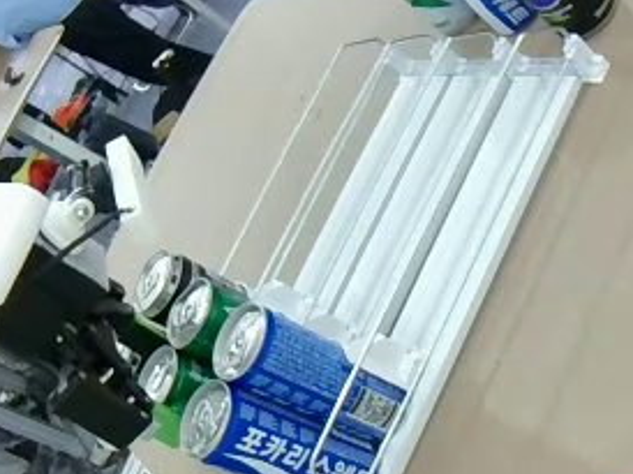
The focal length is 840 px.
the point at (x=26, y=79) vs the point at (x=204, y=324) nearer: point at (x=204, y=324)
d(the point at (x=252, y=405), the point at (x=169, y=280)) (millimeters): 156
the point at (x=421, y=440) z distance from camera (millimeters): 558
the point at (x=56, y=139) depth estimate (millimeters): 2603
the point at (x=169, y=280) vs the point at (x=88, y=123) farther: point at (x=88, y=123)
